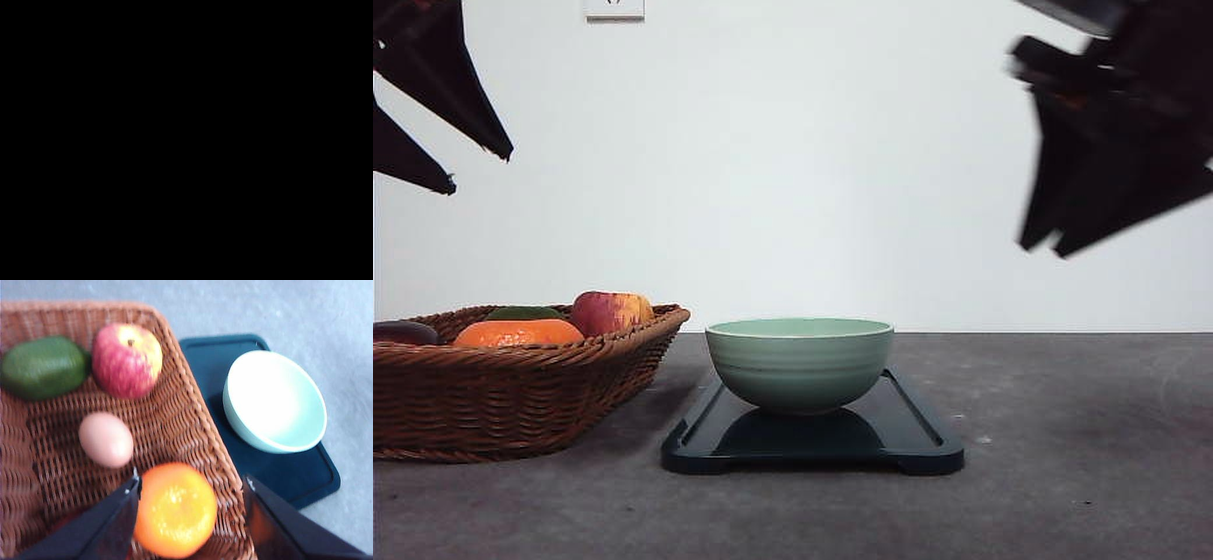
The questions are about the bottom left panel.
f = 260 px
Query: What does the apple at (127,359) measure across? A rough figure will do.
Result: about 0.07m
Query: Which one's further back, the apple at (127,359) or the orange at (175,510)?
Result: the apple
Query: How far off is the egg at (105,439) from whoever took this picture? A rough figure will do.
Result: about 0.24m
